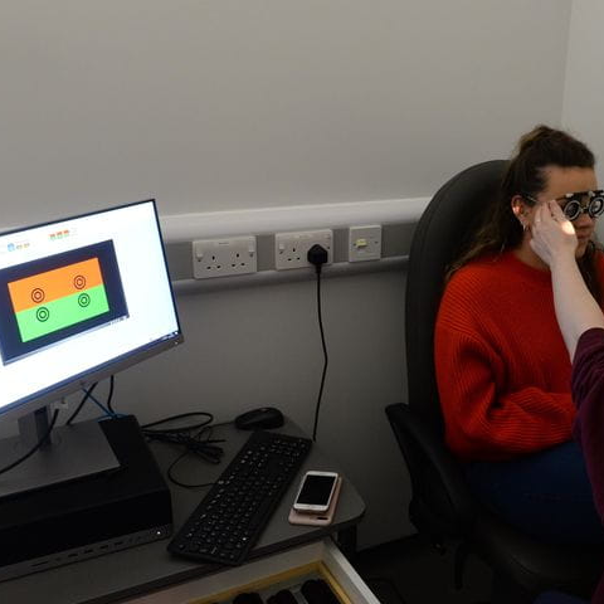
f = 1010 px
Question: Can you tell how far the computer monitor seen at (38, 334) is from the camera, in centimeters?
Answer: 158.9

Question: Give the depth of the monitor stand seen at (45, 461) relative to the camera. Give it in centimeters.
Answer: 164.9

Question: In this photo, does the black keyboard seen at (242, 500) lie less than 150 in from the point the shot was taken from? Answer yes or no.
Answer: Yes.

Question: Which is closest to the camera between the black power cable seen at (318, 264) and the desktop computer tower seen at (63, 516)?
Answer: desktop computer tower

